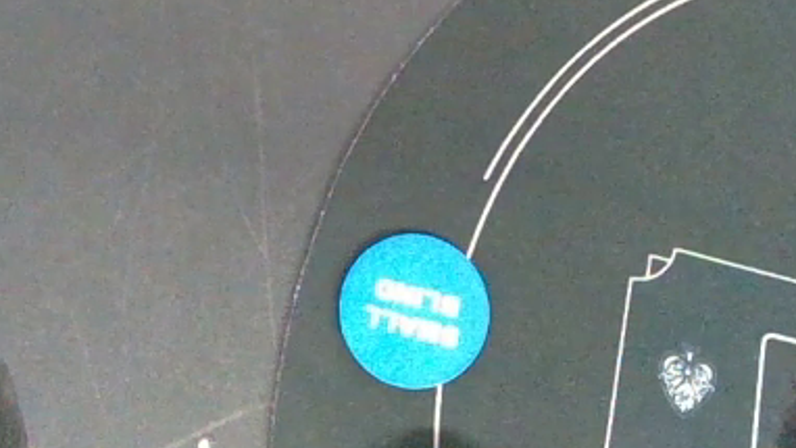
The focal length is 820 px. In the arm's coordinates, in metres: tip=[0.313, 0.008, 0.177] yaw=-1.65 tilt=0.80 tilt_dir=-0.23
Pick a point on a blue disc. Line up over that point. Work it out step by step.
Blue disc: pixel (413, 294)
Going straight down, the gripper lands at: (324, 428)
Error right in the picture ~ 0.027 m
Error up in the picture ~ 0.041 m
Picture right, in the arm's axes = (cos(yaw), sin(yaw)) = (cos(-1.65), sin(-1.65)) = (-0.079, -0.997)
Picture up, in the arm's axes = (-sin(yaw), cos(yaw)) = (0.997, -0.079)
Move = error right * picture right + error up * picture up = 0.027 * (-0.079, -0.997) + 0.041 * (0.997, -0.079) = (0.039, -0.030) m
Goal = tip + move = (0.313, 0.008) + (0.039, -0.030) = (0.352, -0.022) m
Distance to move = sqrt(0.039**2 + (-0.030)**2) = 0.049 m
Lined up already (within 0.02 m)? 0.049 >= 0.02, so no
